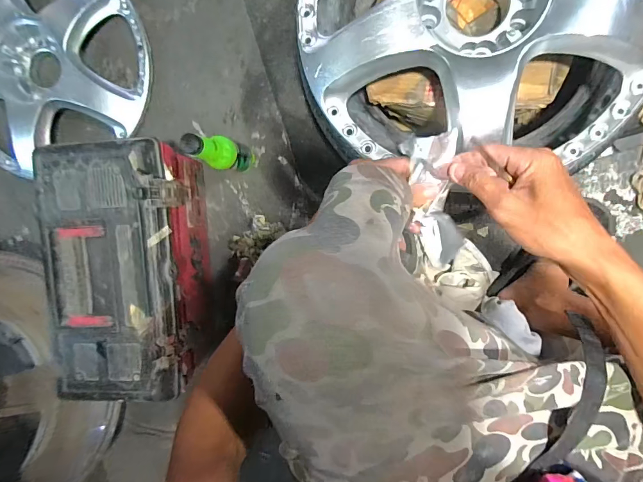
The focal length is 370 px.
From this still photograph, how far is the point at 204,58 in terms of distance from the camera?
751mm

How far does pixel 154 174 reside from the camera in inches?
22.99

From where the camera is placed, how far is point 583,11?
0.46 m

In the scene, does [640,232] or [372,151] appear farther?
[640,232]

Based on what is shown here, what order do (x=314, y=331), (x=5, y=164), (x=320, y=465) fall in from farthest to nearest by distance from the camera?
1. (x=5, y=164)
2. (x=320, y=465)
3. (x=314, y=331)

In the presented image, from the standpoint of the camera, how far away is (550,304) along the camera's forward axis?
54.4cm

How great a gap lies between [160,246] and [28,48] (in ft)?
1.81

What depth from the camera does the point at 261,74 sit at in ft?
2.39

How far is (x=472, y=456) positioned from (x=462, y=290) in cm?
37.5

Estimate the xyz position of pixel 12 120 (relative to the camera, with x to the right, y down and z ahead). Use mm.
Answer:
(-623, -245, 791)

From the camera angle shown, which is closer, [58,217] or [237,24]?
[58,217]

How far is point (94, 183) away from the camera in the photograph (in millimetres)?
576

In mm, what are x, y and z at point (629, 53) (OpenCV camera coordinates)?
(352, -214, 401)

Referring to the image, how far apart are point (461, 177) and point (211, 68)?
610 millimetres

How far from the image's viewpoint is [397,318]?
187 mm

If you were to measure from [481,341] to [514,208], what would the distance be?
112 millimetres

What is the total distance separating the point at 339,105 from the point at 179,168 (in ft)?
1.11

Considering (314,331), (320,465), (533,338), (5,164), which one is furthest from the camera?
(5,164)

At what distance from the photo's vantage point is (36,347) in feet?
2.88

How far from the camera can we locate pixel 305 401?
7.58 inches

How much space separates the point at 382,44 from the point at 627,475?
0.50 metres

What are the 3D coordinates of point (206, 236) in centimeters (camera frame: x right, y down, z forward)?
(-23.0, -0.8, 76.7)

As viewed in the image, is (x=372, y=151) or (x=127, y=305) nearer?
(x=372, y=151)
